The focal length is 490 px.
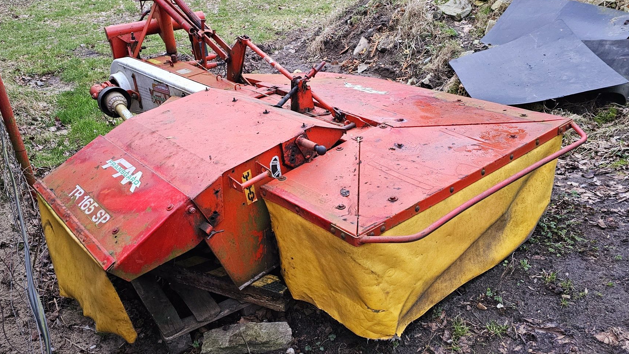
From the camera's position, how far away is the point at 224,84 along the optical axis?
400 cm

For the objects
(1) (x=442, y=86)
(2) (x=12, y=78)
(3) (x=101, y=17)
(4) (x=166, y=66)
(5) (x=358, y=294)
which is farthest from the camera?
(3) (x=101, y=17)

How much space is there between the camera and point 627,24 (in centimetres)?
500

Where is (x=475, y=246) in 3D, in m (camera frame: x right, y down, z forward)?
(0.97, 0.42, 3.01)

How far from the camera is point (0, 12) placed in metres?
11.7

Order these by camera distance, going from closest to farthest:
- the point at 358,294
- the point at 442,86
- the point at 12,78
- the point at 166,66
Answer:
1. the point at 358,294
2. the point at 166,66
3. the point at 442,86
4. the point at 12,78

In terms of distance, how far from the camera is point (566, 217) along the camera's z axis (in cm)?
366

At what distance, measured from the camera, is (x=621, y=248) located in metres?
3.32

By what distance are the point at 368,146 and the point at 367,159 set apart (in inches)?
6.7

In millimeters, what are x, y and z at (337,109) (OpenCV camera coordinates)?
(164, -489, 3503)

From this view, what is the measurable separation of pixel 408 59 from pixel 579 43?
2090mm

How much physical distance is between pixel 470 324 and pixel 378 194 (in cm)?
107

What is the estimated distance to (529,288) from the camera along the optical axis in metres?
3.09

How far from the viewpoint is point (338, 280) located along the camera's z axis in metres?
2.45

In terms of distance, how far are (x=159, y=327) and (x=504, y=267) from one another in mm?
2194

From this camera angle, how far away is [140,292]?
2855 mm

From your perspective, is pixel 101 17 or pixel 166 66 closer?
pixel 166 66

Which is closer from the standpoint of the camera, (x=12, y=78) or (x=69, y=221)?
(x=69, y=221)

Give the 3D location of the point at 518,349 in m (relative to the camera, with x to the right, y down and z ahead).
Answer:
(1.10, 0.93, 2.70)

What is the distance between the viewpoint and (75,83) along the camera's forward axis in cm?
717

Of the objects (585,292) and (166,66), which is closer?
(585,292)

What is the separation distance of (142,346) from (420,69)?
458cm

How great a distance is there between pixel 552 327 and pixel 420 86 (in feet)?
11.6
